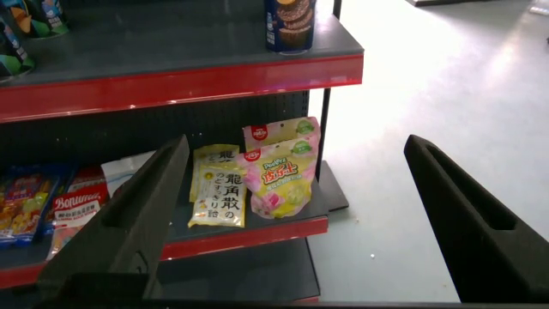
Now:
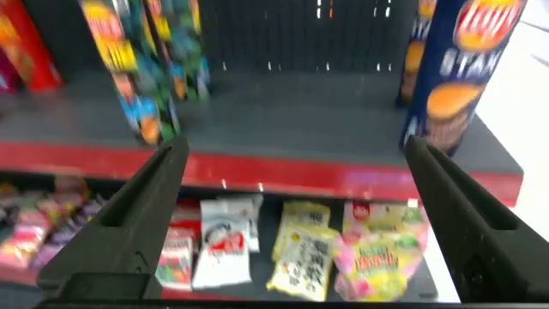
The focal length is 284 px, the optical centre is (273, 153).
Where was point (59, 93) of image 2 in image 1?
out of view
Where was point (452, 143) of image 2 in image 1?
[304, 32]
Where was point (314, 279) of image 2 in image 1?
[231, 206]
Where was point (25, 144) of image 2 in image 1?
out of view
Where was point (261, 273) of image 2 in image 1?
[181, 217]
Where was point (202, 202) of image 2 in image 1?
[104, 166]
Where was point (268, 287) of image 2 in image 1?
[189, 225]
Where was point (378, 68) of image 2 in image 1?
out of view
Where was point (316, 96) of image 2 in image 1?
[189, 20]
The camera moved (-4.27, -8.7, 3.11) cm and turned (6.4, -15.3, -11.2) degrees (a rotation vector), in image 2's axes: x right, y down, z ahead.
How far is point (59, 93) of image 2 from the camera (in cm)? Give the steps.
In image 1: out of view, so can't triangulate
Depth ≈ 59.9 cm
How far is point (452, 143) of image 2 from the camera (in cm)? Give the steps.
In image 1: (304, 32)
Lens distortion: small
Without the rotation = (304, 32) rotated by (-6.4, 15.3, 11.2) degrees = (403, 76)
Shift in y = 76 − 143 = -67 px
Pixels from centre = 76 − 153 = -77 px
Depth = (focal length × move down − pixels from centre × move ahead) ÷ shift = (284 × (-8.7) − (-77) × 3.11) ÷ (-67) = (-2470.8 − (-239.47)) ÷ (-67) = -2231.33 ÷ (-67) = 33.3 cm
